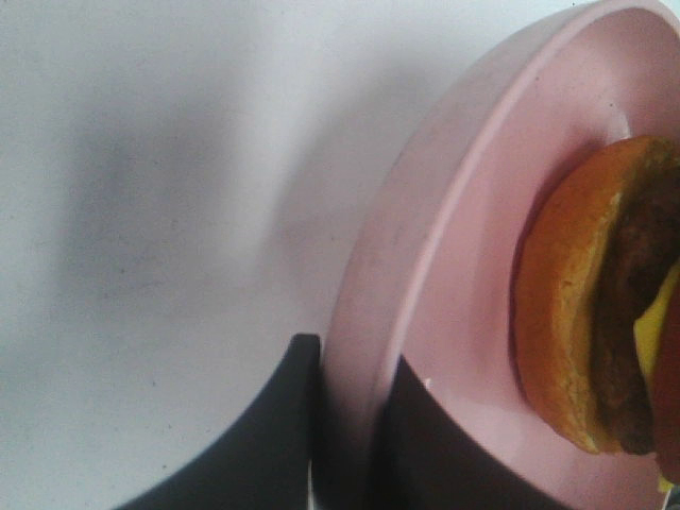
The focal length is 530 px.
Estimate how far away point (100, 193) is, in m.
0.15
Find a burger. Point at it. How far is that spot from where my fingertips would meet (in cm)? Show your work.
Where the fingertips would meet: pixel (340, 373), depth ≈ 12.0 cm
Burger: pixel (595, 308), depth ≈ 13.9 cm
Forward = object depth - fingertip depth = 13.9 - 12.0 = 1.9 cm
Right of the fingertips ≈ 6.6 cm
Down from the fingertips ≈ -1.2 cm
Distance = sqrt(forward^2 + right^2 + down^2) = sqrt(1.9^2 + 6.6^2 + (-1.2)^2) = 7.0 cm
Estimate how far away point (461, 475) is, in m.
0.07
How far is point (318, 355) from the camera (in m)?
0.10
